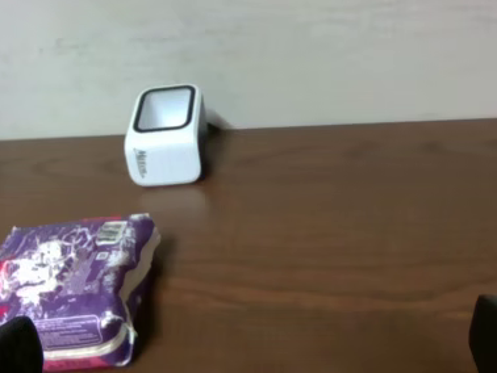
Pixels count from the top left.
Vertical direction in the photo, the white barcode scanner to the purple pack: down.
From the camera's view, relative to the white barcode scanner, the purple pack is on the left.
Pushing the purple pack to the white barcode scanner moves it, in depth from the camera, farther
